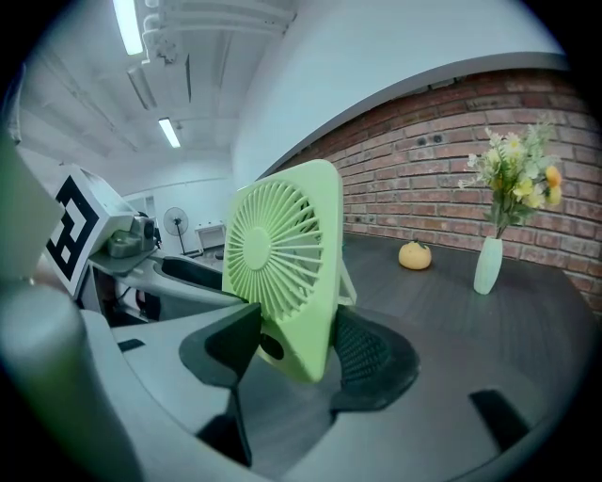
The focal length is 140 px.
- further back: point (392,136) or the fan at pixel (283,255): point (392,136)
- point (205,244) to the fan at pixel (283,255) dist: 4522 mm
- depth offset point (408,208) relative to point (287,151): -545 mm
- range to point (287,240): 94 mm
